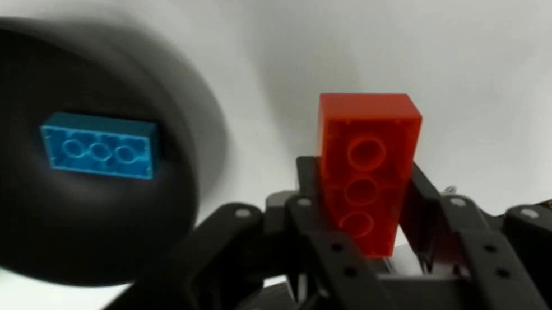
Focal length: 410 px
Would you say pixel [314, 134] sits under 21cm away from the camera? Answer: No.
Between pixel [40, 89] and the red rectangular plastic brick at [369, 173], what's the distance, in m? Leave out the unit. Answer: 0.212
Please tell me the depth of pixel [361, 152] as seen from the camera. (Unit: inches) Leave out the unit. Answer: 5.7
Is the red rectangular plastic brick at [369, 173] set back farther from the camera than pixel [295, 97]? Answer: No.
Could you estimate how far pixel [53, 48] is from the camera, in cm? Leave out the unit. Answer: 23.3
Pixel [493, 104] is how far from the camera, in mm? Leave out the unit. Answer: 250
